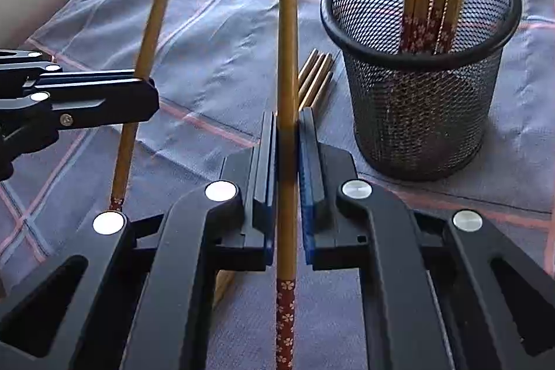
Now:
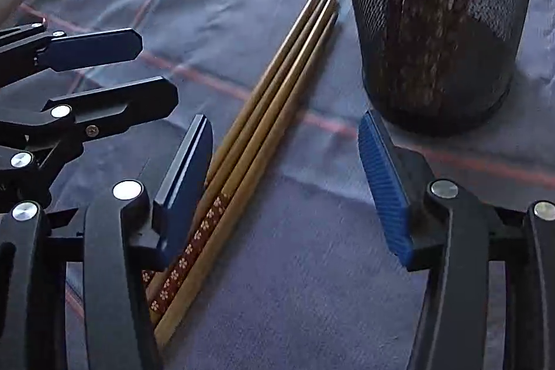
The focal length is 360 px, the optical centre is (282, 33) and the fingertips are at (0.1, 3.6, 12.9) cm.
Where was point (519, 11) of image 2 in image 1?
[488, 85]
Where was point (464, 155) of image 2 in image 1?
[437, 198]
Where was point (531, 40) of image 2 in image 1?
[505, 97]
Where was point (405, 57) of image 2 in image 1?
[391, 119]
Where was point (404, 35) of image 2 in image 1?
[390, 100]
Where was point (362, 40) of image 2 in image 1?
[355, 102]
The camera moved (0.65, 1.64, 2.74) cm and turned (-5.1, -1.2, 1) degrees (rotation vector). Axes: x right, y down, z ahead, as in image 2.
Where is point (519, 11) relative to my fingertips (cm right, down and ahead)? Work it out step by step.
In image 1: (488, 85)
Lens distortion: too large to triangulate
Depth by eye ≈ 11.1 cm
Right of the camera ≈ 8.7 cm
Down from the camera ≈ -0.8 cm
Offset = (right, down, depth) - fingertips = (8.7, -0.8, 11.1) - (0.1, 3.6, 12.9) = (8.6, -4.4, -1.8) cm
If I closed now, would that point be between the fingertips? no
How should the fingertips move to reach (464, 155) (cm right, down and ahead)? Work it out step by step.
In image 1: (437, 198)
Lens distortion: too large to triangulate
Depth by eye ≈ 14.1 cm
Right of the camera ≈ 8.2 cm
Down from the camera ≈ 5.5 cm
Offset = (right, down, depth) - fingertips = (8.2, 5.5, 14.1) - (0.1, 3.6, 12.9) = (8.1, 1.9, 1.2) cm
If I closed now, would that point be between the fingertips? no
